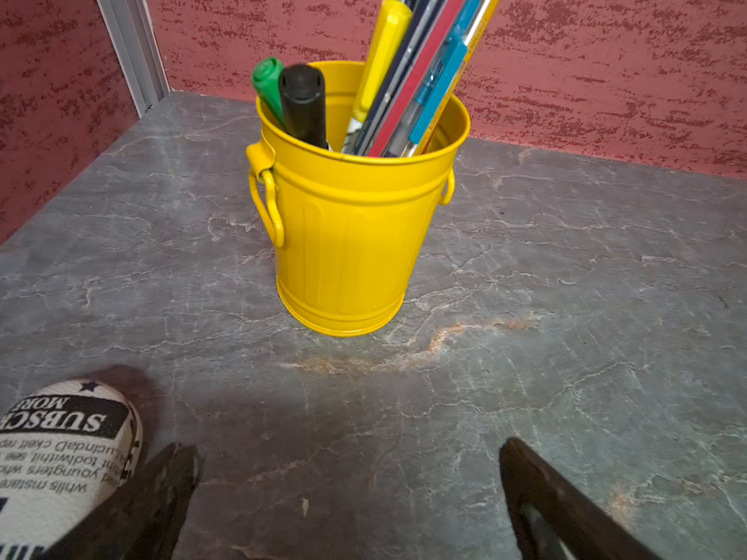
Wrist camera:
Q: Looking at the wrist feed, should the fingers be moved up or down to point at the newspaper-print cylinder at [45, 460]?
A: Down
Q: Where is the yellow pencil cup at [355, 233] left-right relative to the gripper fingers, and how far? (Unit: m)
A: Right 0.005 metres
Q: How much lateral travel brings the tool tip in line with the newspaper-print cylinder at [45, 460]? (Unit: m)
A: Left 0.111 metres
